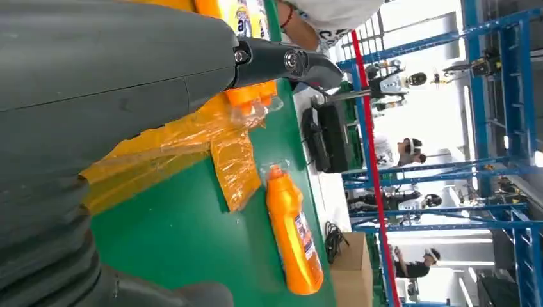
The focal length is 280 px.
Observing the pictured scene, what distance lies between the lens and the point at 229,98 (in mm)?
431

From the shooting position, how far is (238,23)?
1.279 feet

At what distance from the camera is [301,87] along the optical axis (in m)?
0.862

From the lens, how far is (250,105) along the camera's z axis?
429 mm
